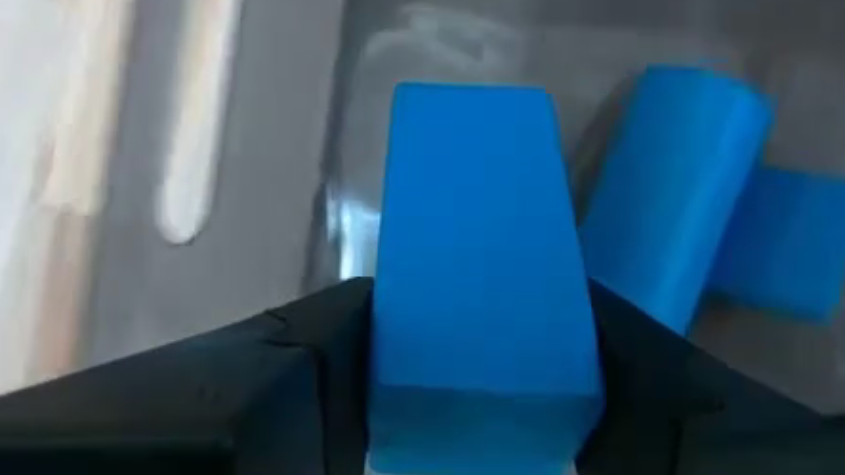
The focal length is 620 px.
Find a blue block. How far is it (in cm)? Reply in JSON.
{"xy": [489, 393], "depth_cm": 7.4}
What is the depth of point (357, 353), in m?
0.09
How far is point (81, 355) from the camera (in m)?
0.18
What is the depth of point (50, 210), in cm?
18.6
